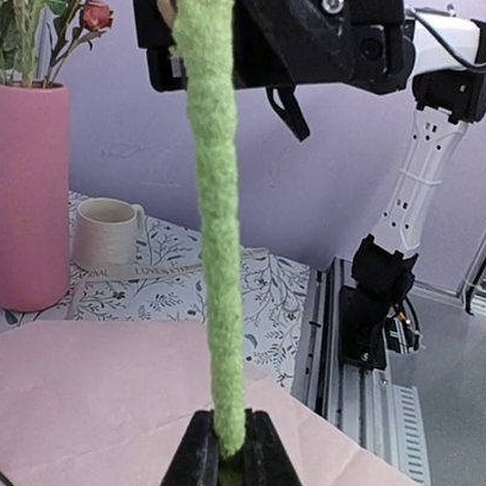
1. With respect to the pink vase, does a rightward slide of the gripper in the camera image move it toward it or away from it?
Away from it.
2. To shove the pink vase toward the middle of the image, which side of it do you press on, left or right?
Left.
